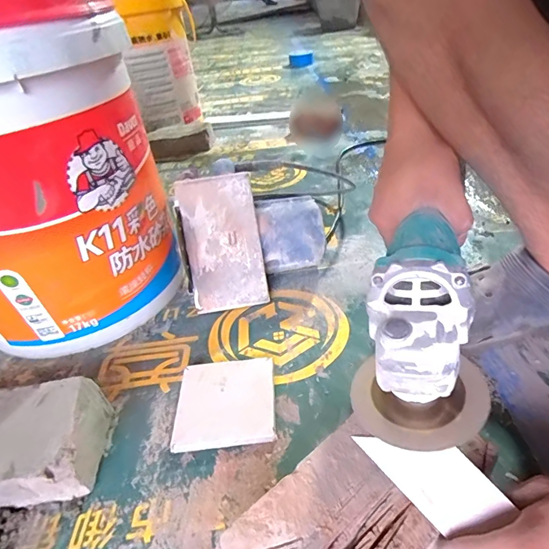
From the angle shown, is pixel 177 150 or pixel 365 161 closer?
pixel 365 161

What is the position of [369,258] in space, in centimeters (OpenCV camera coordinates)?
(14.3, -2.2, 58.1)

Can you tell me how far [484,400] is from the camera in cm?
26.1

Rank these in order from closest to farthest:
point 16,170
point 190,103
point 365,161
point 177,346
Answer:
1. point 16,170
2. point 177,346
3. point 365,161
4. point 190,103

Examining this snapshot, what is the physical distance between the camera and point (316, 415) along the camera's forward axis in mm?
380

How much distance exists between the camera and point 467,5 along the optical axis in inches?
9.14

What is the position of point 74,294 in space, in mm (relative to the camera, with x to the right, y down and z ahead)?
(-222, 25, 459)

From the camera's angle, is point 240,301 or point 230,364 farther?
point 240,301

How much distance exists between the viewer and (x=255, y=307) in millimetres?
528

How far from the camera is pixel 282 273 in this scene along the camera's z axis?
1.886ft

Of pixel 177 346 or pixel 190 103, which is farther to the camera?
pixel 190 103

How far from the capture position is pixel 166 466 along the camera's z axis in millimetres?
362

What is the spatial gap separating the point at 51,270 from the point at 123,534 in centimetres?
26.8

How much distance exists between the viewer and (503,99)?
10.14 inches

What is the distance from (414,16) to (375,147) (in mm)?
710

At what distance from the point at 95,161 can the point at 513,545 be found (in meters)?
0.467

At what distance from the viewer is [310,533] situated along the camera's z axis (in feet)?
0.841

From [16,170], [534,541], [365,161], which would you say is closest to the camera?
[534,541]

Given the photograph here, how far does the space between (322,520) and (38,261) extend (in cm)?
36.7

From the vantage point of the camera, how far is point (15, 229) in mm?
402

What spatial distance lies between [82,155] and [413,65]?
1.032 feet

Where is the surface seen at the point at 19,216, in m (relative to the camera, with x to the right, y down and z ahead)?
(-0.239, -0.053, 0.398)

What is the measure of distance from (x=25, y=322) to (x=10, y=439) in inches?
5.89
